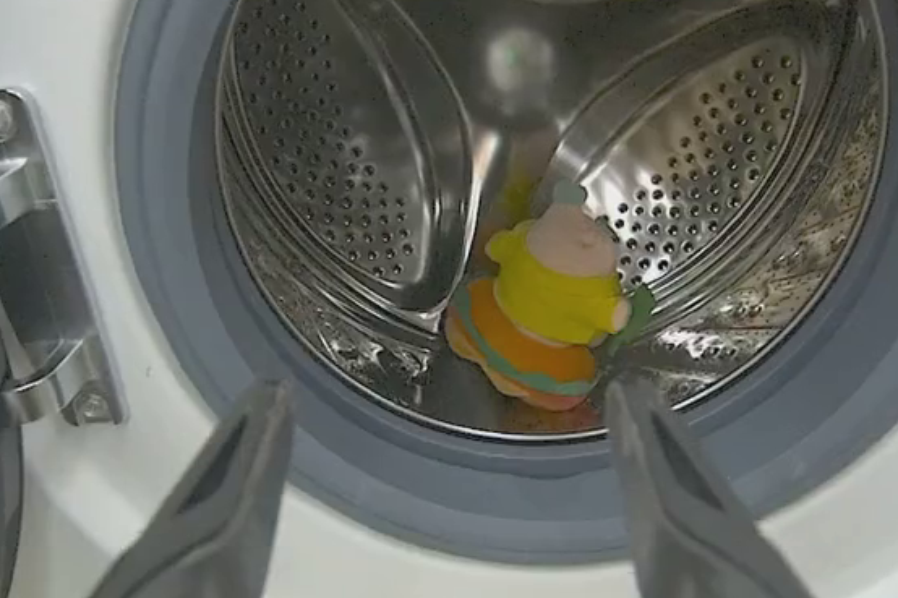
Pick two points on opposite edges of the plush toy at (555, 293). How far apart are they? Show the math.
Real span ≈ 15.4 cm
Endpoints: (491, 383), (602, 227)
Span in pixels = √((602 - 491)² + (383 - 227)²) = 191 px
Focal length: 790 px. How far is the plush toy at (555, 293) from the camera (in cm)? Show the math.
Depth = focal length · real span / span in pixels = 790 · 15.4 / 191 = 63.7 cm
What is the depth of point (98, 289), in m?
0.322
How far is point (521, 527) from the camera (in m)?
0.375
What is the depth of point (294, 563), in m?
0.390
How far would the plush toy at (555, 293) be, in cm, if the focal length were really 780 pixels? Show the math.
Depth = focal length · real span / span in pixels = 780 · 15.4 / 191 = 62.9 cm
